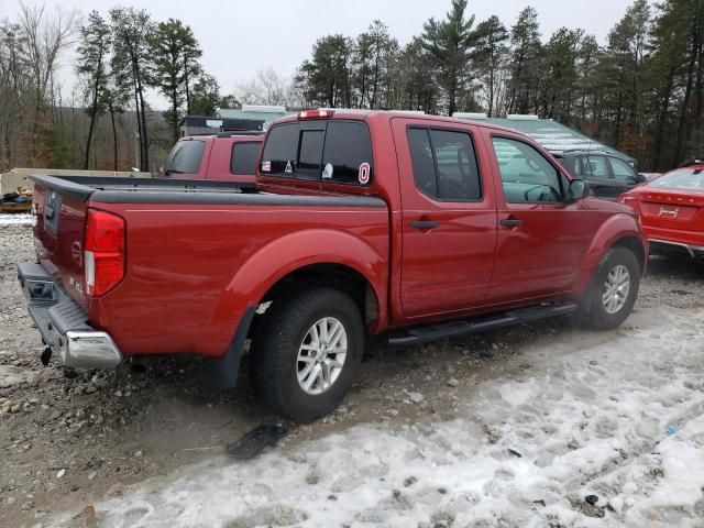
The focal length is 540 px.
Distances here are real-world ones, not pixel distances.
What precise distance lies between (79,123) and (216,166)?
5393 cm

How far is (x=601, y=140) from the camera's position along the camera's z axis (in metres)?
47.9

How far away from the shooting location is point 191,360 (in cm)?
413

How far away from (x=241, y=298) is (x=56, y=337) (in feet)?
2.96

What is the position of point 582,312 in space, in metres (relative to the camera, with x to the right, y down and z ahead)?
(2.22, 0.47, 5.18)

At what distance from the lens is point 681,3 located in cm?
3866

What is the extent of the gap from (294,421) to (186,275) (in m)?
1.19

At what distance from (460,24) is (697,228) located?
3998cm

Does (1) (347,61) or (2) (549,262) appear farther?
(1) (347,61)

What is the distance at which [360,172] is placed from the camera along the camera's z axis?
3553 mm

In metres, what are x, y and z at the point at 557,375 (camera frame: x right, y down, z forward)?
(1.58, 0.86, 4.15)

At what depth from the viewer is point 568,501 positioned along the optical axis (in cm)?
263

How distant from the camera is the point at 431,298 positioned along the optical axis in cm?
374

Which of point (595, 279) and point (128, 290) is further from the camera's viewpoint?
point (595, 279)

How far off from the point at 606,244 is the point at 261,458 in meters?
3.71

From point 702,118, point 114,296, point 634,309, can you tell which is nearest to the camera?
point 114,296

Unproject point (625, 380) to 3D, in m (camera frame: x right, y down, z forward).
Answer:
(2.08, 0.88, 4.10)

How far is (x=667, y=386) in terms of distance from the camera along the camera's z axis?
3.97 meters

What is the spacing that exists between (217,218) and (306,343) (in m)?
0.98

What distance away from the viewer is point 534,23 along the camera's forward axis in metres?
45.8

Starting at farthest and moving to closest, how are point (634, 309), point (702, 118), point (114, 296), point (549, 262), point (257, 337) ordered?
point (702, 118), point (634, 309), point (549, 262), point (257, 337), point (114, 296)

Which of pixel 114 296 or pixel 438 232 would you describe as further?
pixel 438 232

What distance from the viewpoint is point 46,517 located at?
243 cm
